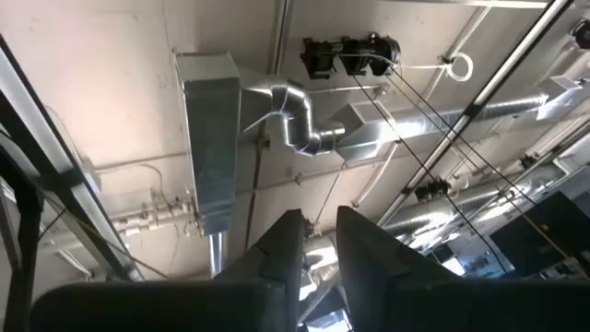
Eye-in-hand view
Next: point (501, 235) or point (361, 315), which is closer to the camera? point (361, 315)
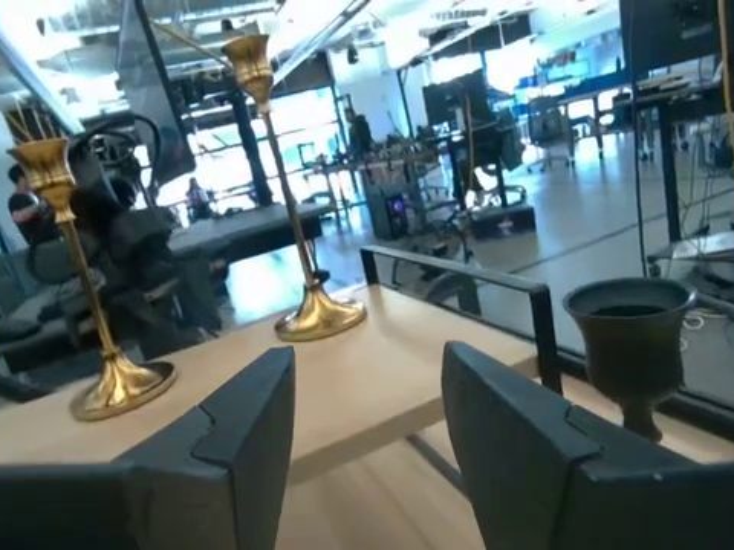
Next: point (378, 205) or point (704, 101), which is closer to the camera? point (704, 101)
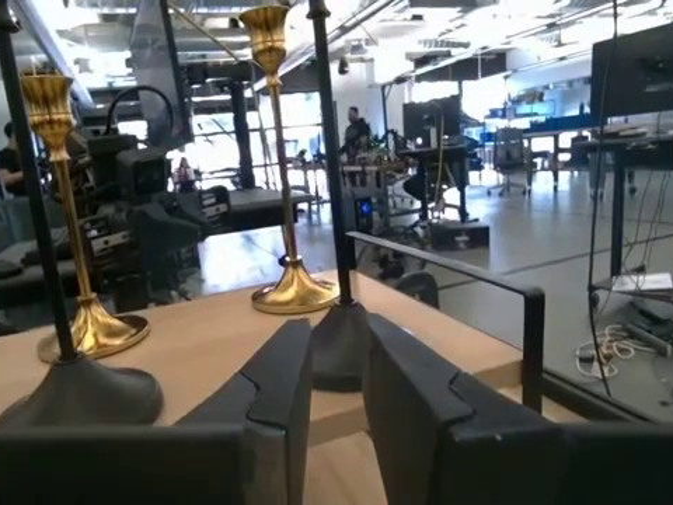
Next: point (177, 199) or point (635, 86), which is closer to the camera? point (177, 199)
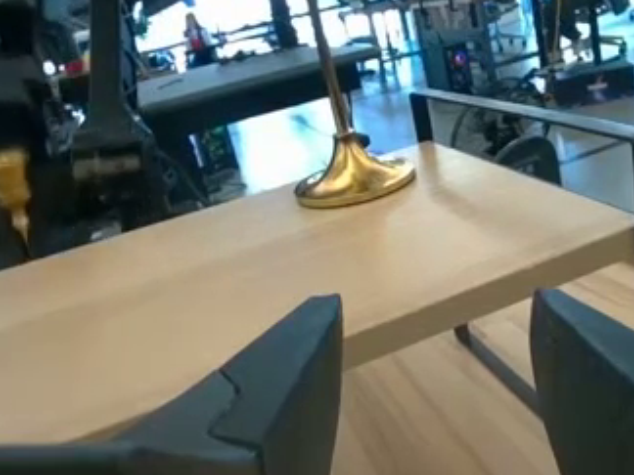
Next: point (580, 458) or point (613, 223), which is closer to the camera? point (580, 458)
